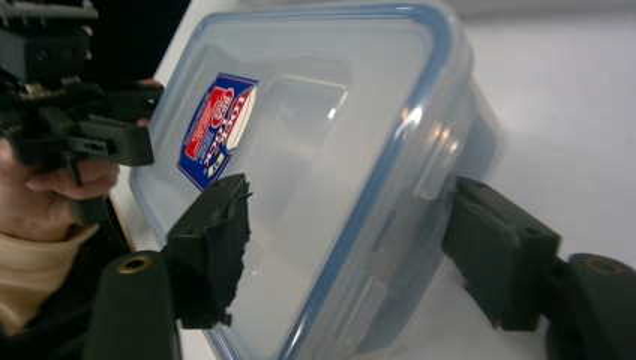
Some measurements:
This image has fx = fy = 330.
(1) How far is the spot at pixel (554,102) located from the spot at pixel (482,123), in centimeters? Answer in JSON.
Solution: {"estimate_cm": 2.6}
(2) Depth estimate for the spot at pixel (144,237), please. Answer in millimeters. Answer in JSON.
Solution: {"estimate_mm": 341}
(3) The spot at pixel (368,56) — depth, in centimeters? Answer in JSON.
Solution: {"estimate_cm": 9.7}
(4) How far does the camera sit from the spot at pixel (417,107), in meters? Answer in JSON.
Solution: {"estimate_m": 0.081}
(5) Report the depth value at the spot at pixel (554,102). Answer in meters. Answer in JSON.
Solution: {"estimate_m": 0.124}
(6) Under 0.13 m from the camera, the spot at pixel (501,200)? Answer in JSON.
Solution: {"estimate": true}
